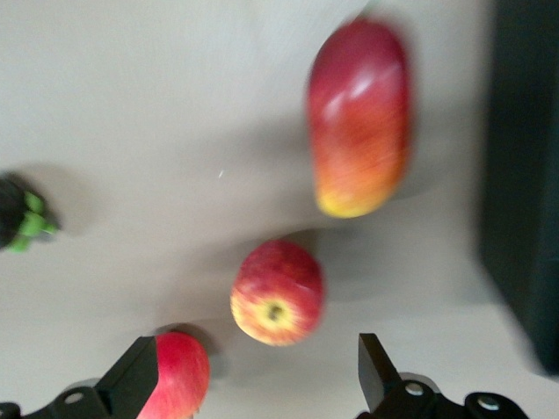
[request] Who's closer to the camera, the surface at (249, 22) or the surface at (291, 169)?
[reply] the surface at (249, 22)
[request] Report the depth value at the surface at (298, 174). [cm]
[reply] 25.3cm
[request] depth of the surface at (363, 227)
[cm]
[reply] 26.4cm
